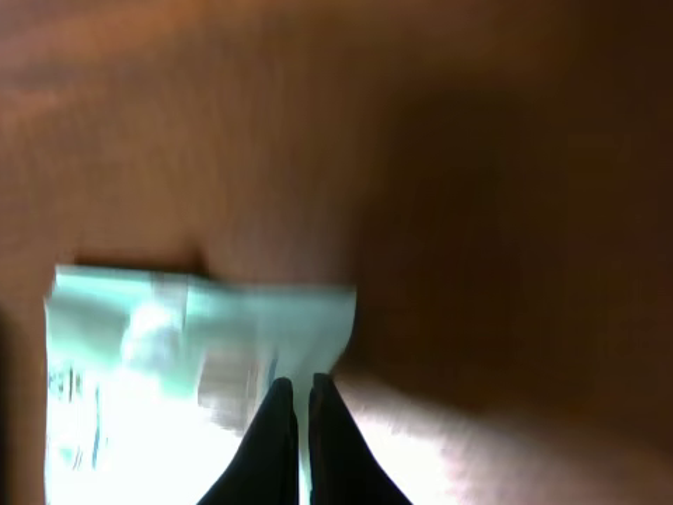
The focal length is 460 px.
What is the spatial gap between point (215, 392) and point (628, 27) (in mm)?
116

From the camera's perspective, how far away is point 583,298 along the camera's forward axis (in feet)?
0.33

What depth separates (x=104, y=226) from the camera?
125 millimetres

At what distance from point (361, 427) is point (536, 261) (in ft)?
0.19

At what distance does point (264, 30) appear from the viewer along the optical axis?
0.11m

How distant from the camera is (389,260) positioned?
107 mm

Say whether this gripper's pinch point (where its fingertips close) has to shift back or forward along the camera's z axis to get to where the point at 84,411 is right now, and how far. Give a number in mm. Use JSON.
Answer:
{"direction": "forward", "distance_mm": 20}

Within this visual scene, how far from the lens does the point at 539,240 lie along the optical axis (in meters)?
0.10

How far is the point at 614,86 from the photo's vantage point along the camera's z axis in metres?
0.09

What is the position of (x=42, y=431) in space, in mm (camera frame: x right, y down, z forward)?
(-96, 59, 140)

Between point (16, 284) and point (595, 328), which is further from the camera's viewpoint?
point (16, 284)

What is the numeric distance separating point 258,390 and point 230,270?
0.03 metres

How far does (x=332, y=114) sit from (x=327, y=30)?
0.02 m

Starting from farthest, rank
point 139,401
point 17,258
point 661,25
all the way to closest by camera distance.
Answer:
point 17,258
point 139,401
point 661,25

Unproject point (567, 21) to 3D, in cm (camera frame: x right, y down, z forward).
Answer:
(4.5, -4.6, 9.4)

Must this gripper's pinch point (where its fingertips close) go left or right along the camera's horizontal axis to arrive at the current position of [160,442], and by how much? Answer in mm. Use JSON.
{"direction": "left", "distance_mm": 35}

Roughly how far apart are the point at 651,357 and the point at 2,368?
18.1 centimetres

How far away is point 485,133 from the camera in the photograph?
0.10m

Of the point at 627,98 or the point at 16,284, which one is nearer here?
the point at 627,98

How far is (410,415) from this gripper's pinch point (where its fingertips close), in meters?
0.03

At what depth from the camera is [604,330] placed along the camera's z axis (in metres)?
0.10

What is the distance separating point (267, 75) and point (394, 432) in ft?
0.30

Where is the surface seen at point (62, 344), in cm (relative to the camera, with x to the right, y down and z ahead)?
(-7.4, 2.5, 11.6)

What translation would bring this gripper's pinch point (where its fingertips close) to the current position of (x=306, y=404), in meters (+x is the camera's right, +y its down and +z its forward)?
(0.002, 0.000, 0.008)

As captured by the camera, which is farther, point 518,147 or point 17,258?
point 17,258

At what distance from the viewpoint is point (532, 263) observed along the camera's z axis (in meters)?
0.10

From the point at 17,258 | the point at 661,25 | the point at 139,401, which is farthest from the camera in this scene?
the point at 17,258
